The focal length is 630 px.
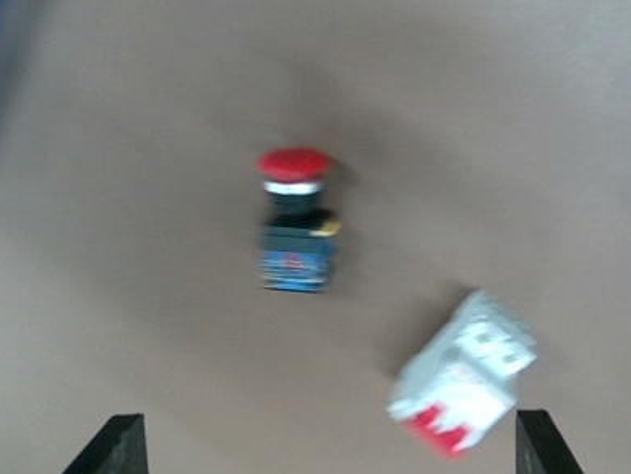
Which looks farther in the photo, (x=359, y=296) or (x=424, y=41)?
(x=359, y=296)

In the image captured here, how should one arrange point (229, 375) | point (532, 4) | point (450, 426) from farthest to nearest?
point (229, 375) → point (450, 426) → point (532, 4)

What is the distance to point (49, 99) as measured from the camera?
401 millimetres

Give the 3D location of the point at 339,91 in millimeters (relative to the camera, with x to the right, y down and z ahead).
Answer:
(14, -81, 346)

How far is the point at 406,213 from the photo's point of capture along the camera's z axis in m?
0.359

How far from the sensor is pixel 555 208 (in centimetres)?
33.3

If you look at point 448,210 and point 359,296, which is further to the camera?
point 359,296

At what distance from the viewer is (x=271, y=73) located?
354 millimetres

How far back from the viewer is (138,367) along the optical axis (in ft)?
1.483

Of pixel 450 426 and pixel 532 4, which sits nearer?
pixel 532 4

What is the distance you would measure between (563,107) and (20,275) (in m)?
0.373

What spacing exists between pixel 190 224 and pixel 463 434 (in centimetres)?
20.4

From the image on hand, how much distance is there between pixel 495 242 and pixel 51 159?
0.284 metres

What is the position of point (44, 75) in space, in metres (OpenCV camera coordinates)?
(-0.167, -0.100, 0.396)

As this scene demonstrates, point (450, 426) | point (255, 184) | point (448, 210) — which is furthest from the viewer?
point (255, 184)

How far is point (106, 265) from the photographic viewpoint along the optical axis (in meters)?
0.431

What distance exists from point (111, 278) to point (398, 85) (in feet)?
0.762

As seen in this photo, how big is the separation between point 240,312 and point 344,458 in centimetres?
12.1

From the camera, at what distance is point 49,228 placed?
0.435 metres

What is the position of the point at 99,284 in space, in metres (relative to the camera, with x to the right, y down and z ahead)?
(-0.144, 0.031, 0.438)

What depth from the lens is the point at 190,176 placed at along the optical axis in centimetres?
39.1

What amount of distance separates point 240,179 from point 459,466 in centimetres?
23.0

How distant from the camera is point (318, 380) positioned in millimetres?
414
